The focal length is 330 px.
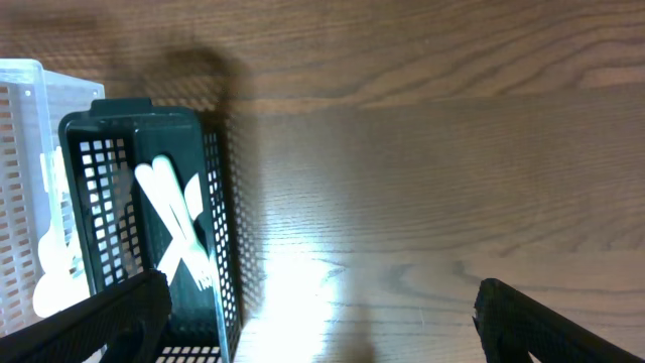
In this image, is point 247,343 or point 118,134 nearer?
point 118,134

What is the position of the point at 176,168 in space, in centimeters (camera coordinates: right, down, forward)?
(-16.1, -1.3, 36.9)

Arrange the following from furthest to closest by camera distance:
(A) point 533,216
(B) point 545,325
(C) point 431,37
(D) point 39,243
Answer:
1. (D) point 39,243
2. (A) point 533,216
3. (C) point 431,37
4. (B) point 545,325

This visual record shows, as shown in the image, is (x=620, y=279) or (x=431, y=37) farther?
(x=620, y=279)

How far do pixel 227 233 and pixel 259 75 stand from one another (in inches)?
6.99

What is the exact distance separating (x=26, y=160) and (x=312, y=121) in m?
0.325

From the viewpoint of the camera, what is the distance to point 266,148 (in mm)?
365

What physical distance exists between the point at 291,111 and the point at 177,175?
149 millimetres

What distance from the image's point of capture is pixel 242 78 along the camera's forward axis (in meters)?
0.352

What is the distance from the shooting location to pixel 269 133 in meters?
0.362

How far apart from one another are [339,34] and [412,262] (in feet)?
0.868

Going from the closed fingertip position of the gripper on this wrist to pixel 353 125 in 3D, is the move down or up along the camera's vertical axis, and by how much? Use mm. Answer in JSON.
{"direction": "up", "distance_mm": 94}

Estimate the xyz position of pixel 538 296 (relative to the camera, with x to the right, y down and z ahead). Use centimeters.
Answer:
(25.5, 13.6, 37.6)

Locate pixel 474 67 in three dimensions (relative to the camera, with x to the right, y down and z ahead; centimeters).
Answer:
(16.0, -11.7, 33.6)

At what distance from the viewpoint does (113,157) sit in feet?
1.116

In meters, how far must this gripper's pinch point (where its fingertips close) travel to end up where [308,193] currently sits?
0.277

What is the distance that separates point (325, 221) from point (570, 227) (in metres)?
0.273

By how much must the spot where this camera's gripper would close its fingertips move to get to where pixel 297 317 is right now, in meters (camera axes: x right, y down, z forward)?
(-0.026, 0.133, 0.306)

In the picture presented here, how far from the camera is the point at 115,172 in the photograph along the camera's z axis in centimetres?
34.4

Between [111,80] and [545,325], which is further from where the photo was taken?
[111,80]

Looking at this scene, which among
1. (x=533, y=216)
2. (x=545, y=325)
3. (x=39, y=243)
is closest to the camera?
(x=545, y=325)

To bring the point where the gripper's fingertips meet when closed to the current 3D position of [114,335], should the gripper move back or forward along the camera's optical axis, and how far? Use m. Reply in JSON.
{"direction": "back", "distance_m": 0.021}

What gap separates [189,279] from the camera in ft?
1.278

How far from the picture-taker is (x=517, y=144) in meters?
0.347

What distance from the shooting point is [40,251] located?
15.22 inches

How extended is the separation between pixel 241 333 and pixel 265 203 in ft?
0.540

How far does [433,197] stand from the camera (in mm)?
363
